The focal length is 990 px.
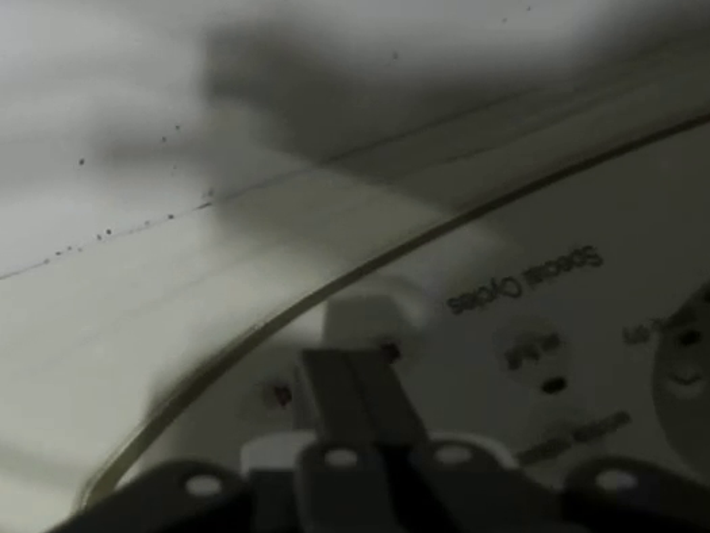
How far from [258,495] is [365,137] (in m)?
0.15

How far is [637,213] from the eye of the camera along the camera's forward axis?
271 mm

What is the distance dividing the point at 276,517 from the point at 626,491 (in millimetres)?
42

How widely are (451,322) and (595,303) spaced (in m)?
0.04

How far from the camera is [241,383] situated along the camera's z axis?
0.23m

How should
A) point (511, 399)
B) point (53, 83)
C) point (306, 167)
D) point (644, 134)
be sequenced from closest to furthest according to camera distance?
point (53, 83) < point (511, 399) < point (306, 167) < point (644, 134)

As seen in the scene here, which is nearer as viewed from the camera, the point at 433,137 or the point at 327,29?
the point at 327,29

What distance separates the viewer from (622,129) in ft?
0.94

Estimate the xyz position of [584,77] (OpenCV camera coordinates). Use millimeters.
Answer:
(61, -51, 289)

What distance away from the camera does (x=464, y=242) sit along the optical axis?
25.9 centimetres

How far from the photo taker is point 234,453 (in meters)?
0.22

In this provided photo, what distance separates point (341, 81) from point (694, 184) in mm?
96

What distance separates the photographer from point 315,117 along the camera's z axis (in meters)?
0.26

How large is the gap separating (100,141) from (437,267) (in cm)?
8.8

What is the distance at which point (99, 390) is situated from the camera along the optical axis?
0.23 metres

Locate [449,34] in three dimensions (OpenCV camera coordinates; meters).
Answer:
(0.023, -0.059, 0.261)

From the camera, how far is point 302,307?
0.24 meters

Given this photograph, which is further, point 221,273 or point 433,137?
point 433,137

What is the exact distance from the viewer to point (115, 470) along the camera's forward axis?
0.22 m

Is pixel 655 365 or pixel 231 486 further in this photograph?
pixel 655 365

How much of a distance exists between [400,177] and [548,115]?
47 millimetres

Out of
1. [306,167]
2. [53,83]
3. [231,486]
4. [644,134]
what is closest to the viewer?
[231,486]

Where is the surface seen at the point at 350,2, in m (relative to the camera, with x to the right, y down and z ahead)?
(-0.002, -0.063, 0.242)
